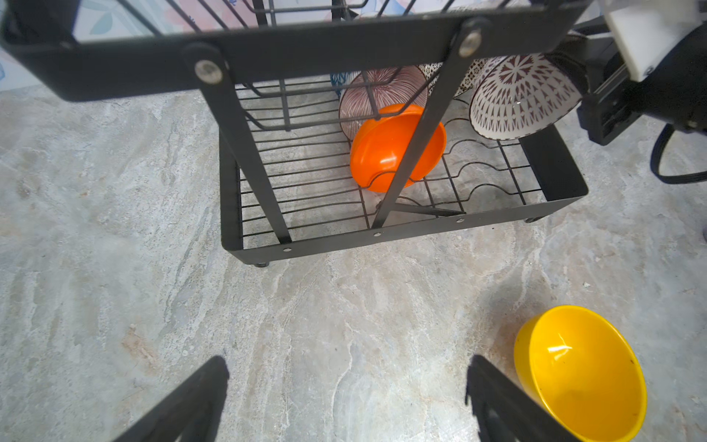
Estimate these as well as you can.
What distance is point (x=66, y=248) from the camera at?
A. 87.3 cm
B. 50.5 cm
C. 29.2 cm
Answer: C. 29.2 cm
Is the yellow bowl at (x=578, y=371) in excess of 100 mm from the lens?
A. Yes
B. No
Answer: A. Yes
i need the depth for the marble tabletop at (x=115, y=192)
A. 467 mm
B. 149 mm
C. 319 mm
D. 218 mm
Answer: C. 319 mm
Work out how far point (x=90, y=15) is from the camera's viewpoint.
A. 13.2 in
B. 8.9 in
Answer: A. 13.2 in
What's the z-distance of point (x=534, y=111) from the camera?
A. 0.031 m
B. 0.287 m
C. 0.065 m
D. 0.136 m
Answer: B. 0.287 m
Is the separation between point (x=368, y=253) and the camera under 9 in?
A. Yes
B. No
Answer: B. No
